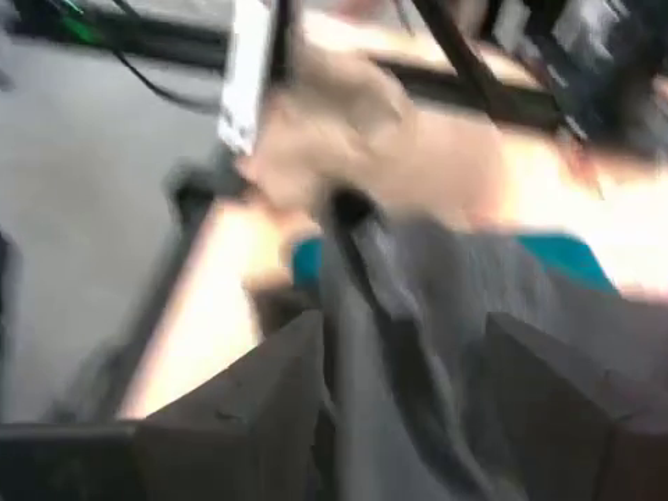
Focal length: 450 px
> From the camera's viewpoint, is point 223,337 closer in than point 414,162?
yes
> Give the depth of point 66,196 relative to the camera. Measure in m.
1.575 m
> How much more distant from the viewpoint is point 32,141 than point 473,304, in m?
1.527 m
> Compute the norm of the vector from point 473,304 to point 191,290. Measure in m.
0.186 m
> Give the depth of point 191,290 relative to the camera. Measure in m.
0.305 m
